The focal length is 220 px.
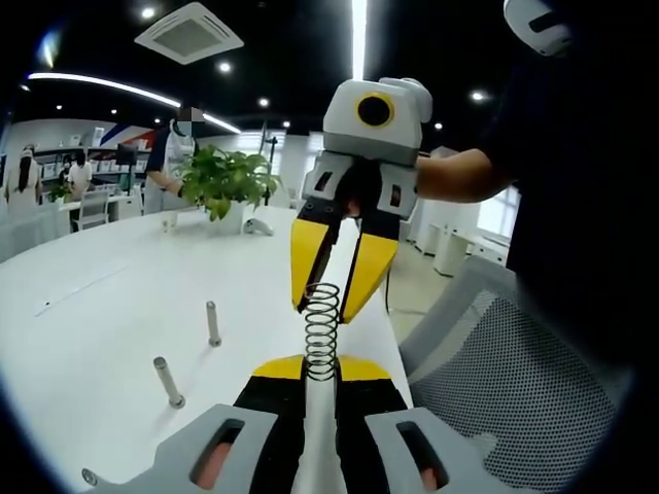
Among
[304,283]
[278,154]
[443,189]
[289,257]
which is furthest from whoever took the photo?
[278,154]

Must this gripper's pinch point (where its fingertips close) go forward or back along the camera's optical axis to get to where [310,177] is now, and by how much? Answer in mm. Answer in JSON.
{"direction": "forward", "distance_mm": 30}

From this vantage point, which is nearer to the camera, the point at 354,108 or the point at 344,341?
the point at 354,108

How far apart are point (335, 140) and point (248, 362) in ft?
0.783

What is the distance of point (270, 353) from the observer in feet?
0.780

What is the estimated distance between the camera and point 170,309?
26.7 cm

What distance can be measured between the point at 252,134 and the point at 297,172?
1495 mm

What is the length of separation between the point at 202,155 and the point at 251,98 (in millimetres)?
4017

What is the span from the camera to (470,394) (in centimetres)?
15.6

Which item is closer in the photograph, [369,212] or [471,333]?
[369,212]

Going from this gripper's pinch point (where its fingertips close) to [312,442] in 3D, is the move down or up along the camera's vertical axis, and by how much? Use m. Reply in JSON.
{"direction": "down", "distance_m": 0.099}

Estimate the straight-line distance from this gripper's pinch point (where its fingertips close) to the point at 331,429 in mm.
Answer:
102

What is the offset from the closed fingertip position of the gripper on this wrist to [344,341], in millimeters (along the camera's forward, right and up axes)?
(166, 22, -59)

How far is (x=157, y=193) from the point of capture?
1.049 metres

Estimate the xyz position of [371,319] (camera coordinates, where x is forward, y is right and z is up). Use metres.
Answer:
(0.346, 0.075, -0.107)

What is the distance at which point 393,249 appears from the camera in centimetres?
10.9

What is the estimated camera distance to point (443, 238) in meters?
3.588

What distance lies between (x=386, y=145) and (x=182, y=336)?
30.7cm

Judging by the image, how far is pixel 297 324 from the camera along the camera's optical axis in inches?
12.06

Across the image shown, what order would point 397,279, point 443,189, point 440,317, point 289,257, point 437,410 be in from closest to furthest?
point 437,410 → point 440,317 → point 443,189 → point 289,257 → point 397,279

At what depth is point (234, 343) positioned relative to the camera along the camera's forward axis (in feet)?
0.788

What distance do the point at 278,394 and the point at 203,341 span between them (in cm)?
21.6

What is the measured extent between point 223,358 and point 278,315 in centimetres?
12.2

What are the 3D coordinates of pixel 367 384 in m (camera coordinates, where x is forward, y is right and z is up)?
(0.075, 0.016, -0.052)

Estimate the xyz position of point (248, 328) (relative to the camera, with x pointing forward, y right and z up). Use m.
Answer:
(0.275, -0.106, -0.101)

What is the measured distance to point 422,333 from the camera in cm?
26.8

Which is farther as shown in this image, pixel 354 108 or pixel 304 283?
pixel 354 108
